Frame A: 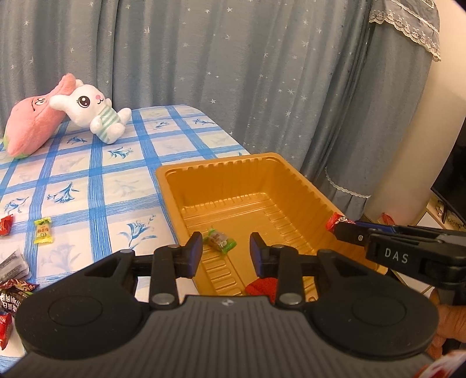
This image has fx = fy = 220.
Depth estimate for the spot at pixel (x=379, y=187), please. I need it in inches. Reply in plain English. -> The distance between the lens and the spot at pixel (x=379, y=187) is 48.5 in.
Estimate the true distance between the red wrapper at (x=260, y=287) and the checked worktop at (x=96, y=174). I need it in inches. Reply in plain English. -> Measured point to point, the red wrapper at (x=260, y=287) and the checked worktop at (x=96, y=174) are 13.3 in apart.
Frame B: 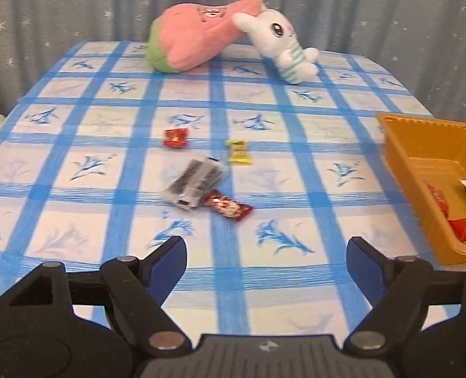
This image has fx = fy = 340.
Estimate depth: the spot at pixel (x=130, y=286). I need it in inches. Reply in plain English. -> From the viewpoint of this photo, the spot at pixel (x=130, y=286) is 3.3 in away.
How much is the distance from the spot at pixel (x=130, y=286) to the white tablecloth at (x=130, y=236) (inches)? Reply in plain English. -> The straight-line distance between the spot at pixel (x=130, y=286) and the white tablecloth at (x=130, y=236) is 11.1 in.
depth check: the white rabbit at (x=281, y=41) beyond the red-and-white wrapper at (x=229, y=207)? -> Yes
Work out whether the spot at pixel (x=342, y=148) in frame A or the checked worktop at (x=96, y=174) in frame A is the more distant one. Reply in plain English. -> Comparing the checked worktop at (x=96, y=174) in frame A and the spot at pixel (x=342, y=148) in frame A, the more distant object is the spot at pixel (x=342, y=148) in frame A.
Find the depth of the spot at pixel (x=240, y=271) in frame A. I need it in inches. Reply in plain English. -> From where the picture was taken, the spot at pixel (x=240, y=271) in frame A is about 10.1 in away.
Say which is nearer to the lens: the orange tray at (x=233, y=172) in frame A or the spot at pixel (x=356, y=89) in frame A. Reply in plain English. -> When the orange tray at (x=233, y=172) in frame A and the spot at pixel (x=356, y=89) in frame A are compared by distance to the camera, the closer is the orange tray at (x=233, y=172) in frame A.
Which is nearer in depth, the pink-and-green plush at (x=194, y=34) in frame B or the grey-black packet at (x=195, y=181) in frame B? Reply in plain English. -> Between the pink-and-green plush at (x=194, y=34) in frame B and the grey-black packet at (x=195, y=181) in frame B, the lens is nearest to the grey-black packet.
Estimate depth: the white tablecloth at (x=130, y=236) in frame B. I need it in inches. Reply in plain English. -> The white tablecloth at (x=130, y=236) in frame B has a depth from the camera of 13.9 in.
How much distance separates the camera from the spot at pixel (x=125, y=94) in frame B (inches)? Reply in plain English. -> Seen from the camera, the spot at pixel (x=125, y=94) in frame B lies at a depth of 22.4 in.
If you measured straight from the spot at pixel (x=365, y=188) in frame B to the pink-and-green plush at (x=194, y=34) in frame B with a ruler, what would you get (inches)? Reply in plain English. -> Measured point to point, the spot at pixel (x=365, y=188) in frame B and the pink-and-green plush at (x=194, y=34) in frame B are 15.7 in apart.
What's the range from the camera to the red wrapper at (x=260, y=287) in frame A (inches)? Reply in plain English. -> The depth at the red wrapper at (x=260, y=287) in frame A is 8.9 in.
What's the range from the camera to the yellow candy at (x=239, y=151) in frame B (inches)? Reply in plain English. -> The photo places the yellow candy at (x=239, y=151) in frame B at a depth of 18.5 in.
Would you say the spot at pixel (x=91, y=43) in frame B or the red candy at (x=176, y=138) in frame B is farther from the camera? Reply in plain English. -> Given the spot at pixel (x=91, y=43) in frame B and the red candy at (x=176, y=138) in frame B, the farther one from the lens is the spot at pixel (x=91, y=43) in frame B.
